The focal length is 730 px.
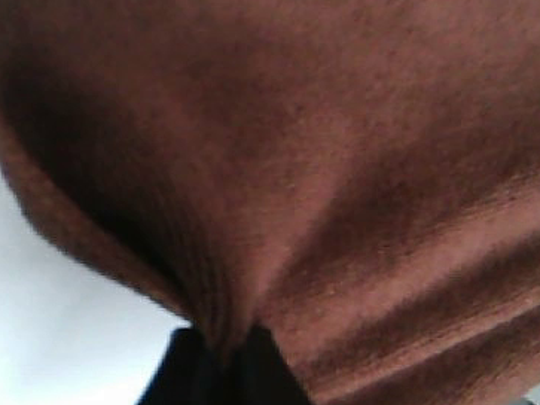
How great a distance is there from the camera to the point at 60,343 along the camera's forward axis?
0.160m

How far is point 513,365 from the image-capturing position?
0.659ft

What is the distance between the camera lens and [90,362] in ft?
0.550

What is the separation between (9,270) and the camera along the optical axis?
0.471 ft

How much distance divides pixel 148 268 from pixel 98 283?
0.150ft

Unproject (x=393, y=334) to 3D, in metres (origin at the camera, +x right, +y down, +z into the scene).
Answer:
(0.028, 0.030, 0.169)

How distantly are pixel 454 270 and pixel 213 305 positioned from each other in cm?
8.5

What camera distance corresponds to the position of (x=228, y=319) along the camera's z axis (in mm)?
115

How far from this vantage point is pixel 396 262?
16.4cm

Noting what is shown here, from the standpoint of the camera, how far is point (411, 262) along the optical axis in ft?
0.547

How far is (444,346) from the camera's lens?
7.09 inches

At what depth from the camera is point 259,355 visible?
0.106m

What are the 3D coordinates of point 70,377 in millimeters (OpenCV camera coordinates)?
(-45, 40, 166)

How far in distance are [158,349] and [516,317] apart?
0.100 meters

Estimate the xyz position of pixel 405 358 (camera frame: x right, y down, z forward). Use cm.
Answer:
(3.1, 3.5, 17.1)
